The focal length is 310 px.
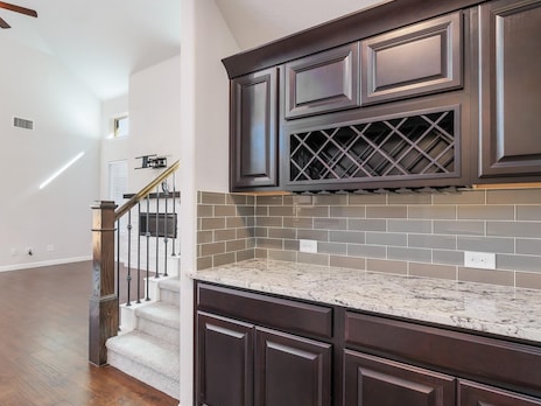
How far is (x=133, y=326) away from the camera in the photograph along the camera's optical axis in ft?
9.08

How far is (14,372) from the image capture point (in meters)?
2.35

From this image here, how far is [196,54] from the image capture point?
1.90 metres

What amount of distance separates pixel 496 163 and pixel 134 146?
6.50 meters

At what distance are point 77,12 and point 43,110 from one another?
2426 mm

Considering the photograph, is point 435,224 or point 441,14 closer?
point 441,14

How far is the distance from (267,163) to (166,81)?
16.6 feet

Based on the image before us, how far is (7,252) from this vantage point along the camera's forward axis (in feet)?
19.5

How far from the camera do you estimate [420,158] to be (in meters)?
1.70

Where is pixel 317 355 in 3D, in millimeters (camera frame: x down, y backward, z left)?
(691, -1414, -210)

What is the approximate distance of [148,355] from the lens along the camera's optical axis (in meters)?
2.32

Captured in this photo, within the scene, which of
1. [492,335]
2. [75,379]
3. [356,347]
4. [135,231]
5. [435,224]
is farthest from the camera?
[135,231]

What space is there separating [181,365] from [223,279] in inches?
27.7

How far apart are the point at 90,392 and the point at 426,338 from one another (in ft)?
7.50

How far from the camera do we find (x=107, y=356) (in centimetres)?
255

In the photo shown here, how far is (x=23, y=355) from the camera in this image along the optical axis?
8.62 feet

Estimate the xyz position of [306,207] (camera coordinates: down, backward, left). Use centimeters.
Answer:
(3, -218, -24)

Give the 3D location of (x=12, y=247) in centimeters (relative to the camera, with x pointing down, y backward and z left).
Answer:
(91, -600, 520)

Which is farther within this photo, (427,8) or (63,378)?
(63,378)

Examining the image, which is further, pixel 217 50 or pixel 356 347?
pixel 217 50

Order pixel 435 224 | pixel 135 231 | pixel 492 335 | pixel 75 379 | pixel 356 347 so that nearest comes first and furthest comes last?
1. pixel 492 335
2. pixel 356 347
3. pixel 435 224
4. pixel 75 379
5. pixel 135 231

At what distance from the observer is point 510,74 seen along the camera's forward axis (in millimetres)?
1349

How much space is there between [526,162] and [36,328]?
14.0 feet
